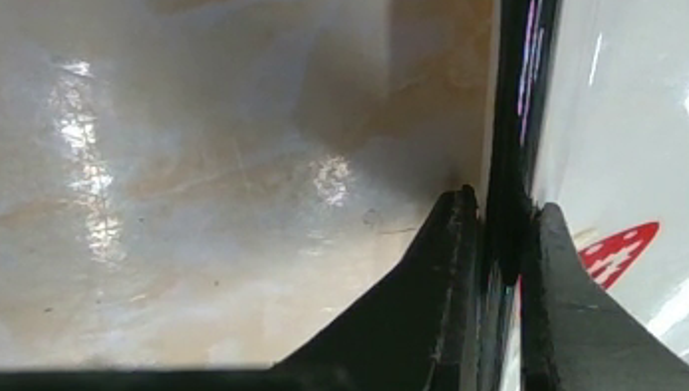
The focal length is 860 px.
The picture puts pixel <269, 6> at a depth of 10.3 centimeters.
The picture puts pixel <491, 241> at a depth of 13.8 centimeters.
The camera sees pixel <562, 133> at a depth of 14.4 centimeters.
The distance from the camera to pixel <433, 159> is 13.9 centimeters.
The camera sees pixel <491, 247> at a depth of 13.8 centimeters.
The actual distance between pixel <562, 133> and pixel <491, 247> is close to 2.4 centimeters.
